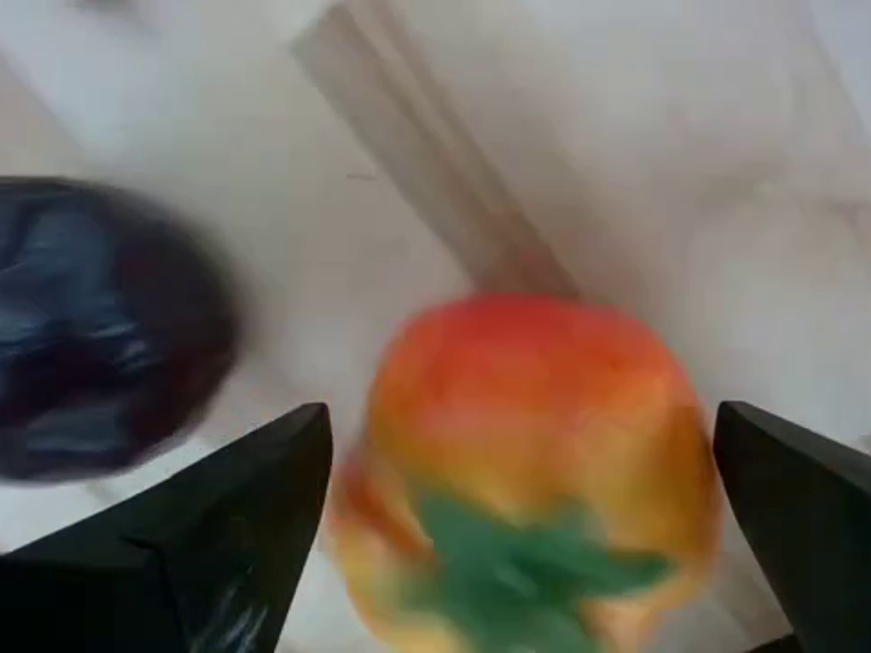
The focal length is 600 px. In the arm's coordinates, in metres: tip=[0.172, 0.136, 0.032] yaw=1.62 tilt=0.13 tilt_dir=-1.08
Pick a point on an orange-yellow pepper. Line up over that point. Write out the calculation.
Orange-yellow pepper: at (528, 461)
Going straight down, the gripper lands at: (525, 428)
Gap right in the image ≈ 0.001 m
Gap up in the image ≈ -0.001 m
Image right, in the arm's axes = (cos(yaw), sin(yaw)) = (cos(1.62), sin(1.62)) = (-0.049, 0.999)
Image up, in the arm's axes = (-sin(yaw), cos(yaw)) = (-0.999, -0.049)
Move = gap right × image right + gap up × image up = 0.001 × (-0.049, 0.999) + (-0.001) × (-0.999, -0.049) = (0.001, 0.001) m
Goal = tip + move = (0.172, 0.136) + (0.001, 0.001) = (0.173, 0.137) m
Distance to move = √(0.001² + 0.001²) = 0.001 m
Already lined up (within 0.02 m)? 0.001 < 0.02, so yes
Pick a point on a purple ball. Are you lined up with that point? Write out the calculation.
Purple ball: at (46, 318)
Going straight down, the gripper lands at: (525, 428)
Gap right in the image ≈ -0.080 m
Gap up in the image ≈ 0.022 m
Image right, in the arm's axes = (cos(yaw), sin(yaw)) = (cos(1.62), sin(1.62)) = (-0.049, 0.999)
Image up, in the arm's axes = (-sin(yaw), cos(yaw)) = (-0.999, -0.049)
Move = gap right × image right + gap up × image up = -0.080 × (-0.049, 0.999) + 0.022 × (-0.999, -0.049) = (-0.018, -0.081) m
Goal = tip + move = (0.172, 0.136) + (-0.018, -0.081) = (0.154, 0.055) m
Distance to move = √((-0.018)² + (-0.081)²) = 0.083 m
Lined up (within 0.02 m)? 0.083 ≥ 0.02, so no
